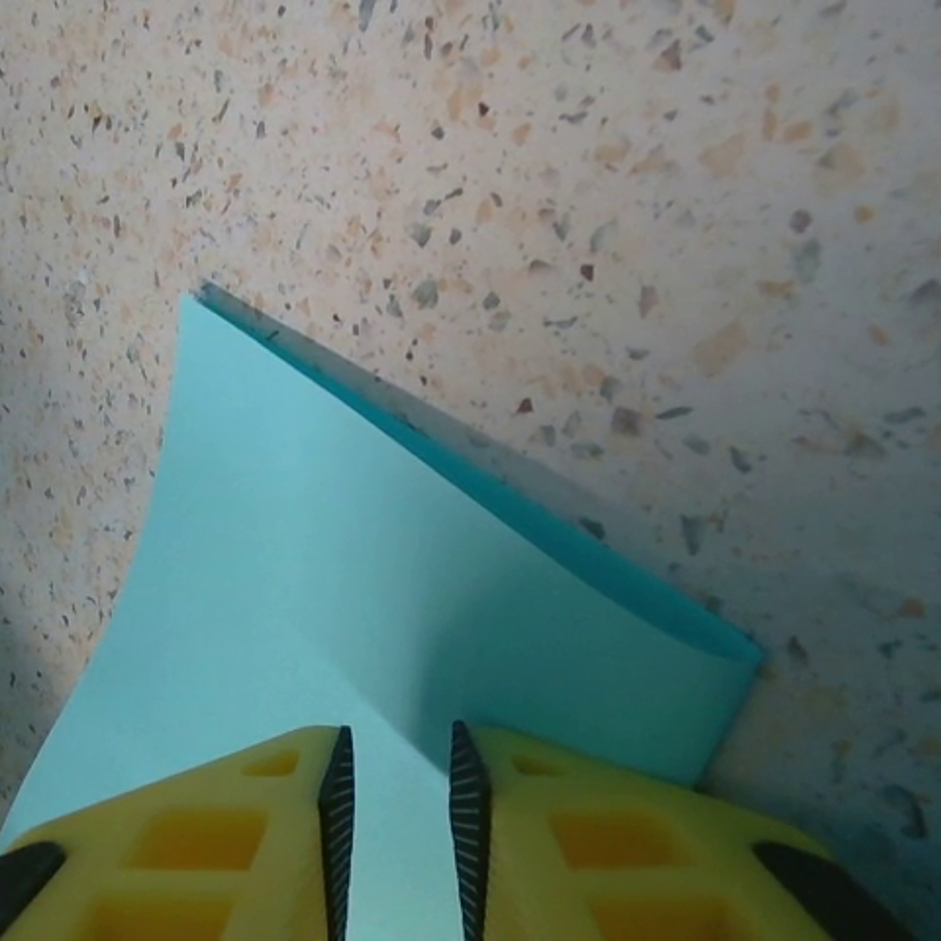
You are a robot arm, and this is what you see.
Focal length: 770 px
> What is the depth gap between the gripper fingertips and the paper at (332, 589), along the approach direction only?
2 cm.
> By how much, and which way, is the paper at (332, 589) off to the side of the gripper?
Left 1 cm.
